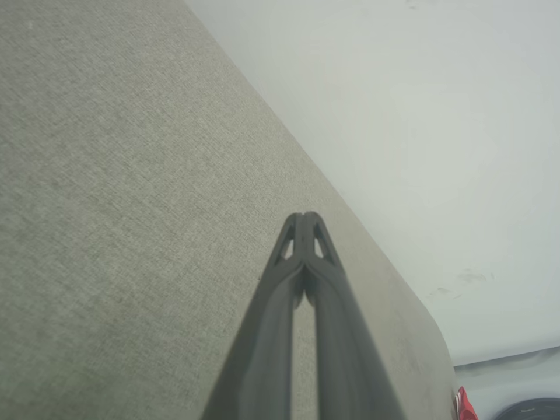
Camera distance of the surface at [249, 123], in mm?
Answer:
335 millimetres
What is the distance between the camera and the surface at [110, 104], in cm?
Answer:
20.1 centimetres
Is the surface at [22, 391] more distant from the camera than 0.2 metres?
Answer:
no
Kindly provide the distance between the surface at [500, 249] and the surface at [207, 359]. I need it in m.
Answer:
0.830 metres
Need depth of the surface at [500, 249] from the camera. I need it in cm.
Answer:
70.9 centimetres
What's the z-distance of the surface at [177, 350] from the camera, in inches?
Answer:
6.8 inches
